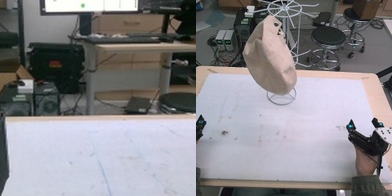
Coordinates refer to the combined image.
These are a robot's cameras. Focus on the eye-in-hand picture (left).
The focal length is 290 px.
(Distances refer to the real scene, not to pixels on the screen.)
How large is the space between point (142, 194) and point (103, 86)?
1775 millimetres

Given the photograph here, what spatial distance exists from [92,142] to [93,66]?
4.983ft

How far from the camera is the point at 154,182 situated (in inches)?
11.53

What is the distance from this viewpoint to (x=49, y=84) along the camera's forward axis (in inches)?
76.08

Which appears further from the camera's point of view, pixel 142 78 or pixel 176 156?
pixel 142 78

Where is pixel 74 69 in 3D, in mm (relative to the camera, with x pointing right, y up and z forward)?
(-230, 273, 2807)

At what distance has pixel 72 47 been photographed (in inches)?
109.80

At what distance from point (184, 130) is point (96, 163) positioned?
17.1 cm

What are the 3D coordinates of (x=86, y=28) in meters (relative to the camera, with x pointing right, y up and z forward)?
(-0.075, 0.438, 1.854)

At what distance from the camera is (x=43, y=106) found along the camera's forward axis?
1.722 m

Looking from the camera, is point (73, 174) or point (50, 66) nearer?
point (73, 174)

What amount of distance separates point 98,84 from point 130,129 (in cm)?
159.6

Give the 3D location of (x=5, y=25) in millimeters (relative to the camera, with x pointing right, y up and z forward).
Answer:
(-982, 764, 3050)

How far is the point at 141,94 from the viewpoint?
2813mm

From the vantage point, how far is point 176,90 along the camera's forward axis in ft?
8.962

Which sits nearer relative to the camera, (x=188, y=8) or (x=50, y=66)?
(x=188, y=8)

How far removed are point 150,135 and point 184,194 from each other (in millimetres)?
139

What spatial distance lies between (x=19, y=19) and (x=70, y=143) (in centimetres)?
269.0

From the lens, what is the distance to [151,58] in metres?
2.661

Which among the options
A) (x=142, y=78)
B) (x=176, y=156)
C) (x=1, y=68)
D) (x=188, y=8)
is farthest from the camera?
(x=1, y=68)

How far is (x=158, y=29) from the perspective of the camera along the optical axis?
2.665m

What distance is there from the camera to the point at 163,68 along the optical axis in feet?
6.932

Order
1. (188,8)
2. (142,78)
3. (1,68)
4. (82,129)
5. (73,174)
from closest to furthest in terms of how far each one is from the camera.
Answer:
(73,174) → (82,129) → (188,8) → (142,78) → (1,68)
